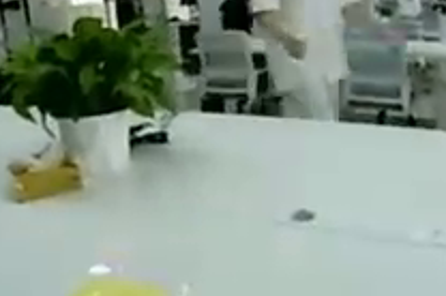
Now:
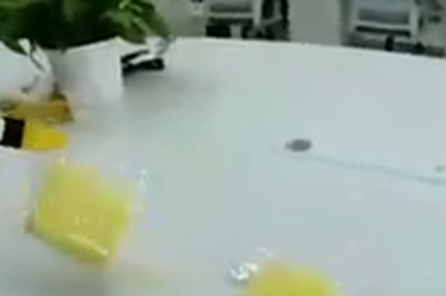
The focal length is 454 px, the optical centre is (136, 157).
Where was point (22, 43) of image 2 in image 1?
[31, 111]
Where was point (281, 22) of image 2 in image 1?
[275, 96]
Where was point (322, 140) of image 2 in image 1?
[325, 210]
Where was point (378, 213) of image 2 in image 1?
[380, 275]
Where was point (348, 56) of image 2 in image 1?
[345, 131]
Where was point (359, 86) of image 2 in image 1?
[357, 159]
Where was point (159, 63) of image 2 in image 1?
[163, 136]
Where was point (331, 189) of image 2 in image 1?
[335, 255]
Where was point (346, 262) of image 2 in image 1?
out of view
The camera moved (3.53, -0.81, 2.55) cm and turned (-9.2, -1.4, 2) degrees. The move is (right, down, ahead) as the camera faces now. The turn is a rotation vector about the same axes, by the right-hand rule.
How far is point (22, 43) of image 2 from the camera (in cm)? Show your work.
In image 1: (31, 111)
Lens distortion: too large to triangulate
Depth by eye ≈ 92.0 cm
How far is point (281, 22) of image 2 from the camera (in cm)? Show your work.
In image 1: (275, 96)
Lens distortion: too large to triangulate
Depth by eye ≈ 328.1 cm
